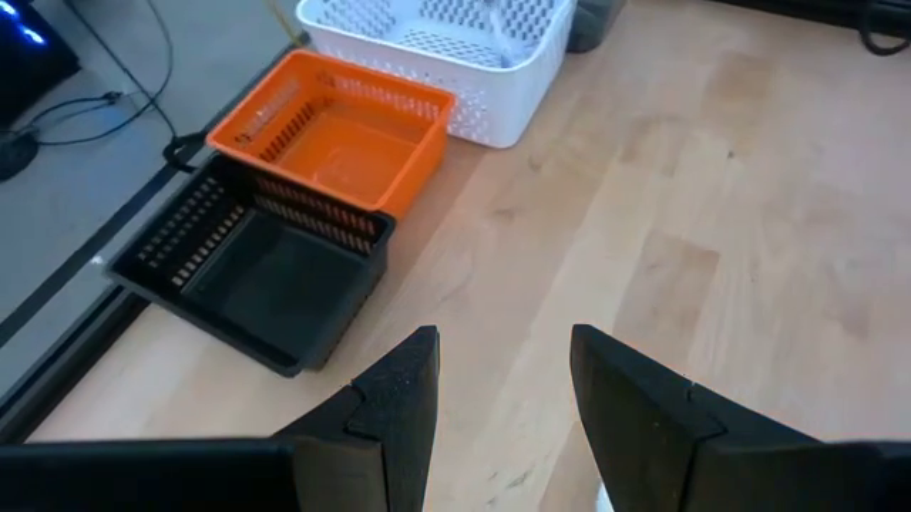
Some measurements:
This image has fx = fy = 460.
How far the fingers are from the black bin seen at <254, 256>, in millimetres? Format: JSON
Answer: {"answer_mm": 288}
